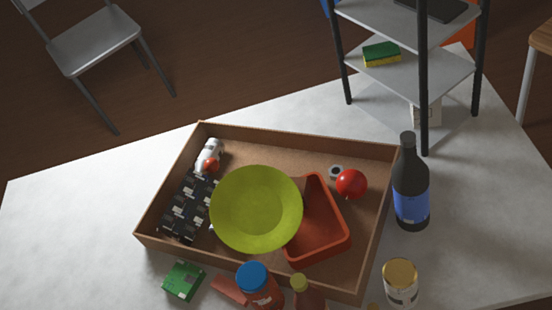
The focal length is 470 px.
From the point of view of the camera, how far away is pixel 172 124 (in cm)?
250.1

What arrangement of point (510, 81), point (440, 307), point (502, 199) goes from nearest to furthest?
point (440, 307) < point (502, 199) < point (510, 81)

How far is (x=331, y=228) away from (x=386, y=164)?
231 millimetres

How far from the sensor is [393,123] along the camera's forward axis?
1300 millimetres

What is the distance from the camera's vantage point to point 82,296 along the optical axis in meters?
1.21

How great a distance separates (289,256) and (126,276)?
443mm

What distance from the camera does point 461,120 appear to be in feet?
4.09

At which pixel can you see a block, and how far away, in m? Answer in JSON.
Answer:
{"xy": [229, 289], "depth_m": 1.096}

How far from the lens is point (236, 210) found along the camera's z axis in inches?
45.20

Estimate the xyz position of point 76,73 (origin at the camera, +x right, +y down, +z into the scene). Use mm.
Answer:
(-957, -392, 2221)

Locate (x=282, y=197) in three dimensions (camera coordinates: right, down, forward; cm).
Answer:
(1.7, 10.6, 116.0)

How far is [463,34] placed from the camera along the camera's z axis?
2.21m

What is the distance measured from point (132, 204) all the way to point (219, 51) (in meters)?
1.63

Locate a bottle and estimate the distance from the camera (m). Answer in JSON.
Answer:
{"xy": [312, 307], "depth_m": 0.881}

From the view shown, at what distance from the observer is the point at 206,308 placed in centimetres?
110.3

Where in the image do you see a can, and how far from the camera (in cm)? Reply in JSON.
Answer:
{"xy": [401, 283], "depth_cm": 90.2}

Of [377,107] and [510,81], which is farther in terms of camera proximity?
[510,81]

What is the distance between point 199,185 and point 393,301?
568mm

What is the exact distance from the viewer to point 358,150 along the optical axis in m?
1.24
